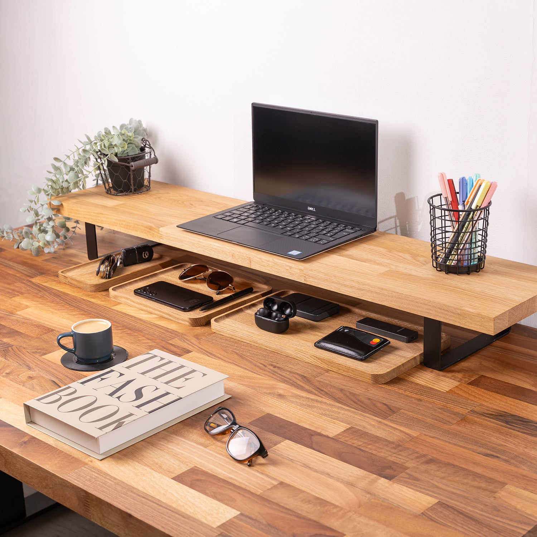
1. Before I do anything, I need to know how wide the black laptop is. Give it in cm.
29
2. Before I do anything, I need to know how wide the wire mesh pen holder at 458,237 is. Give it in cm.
9
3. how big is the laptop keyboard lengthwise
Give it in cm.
25
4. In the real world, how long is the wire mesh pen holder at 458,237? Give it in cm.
13
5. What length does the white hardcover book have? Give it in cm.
28
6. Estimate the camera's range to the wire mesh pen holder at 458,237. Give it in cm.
170
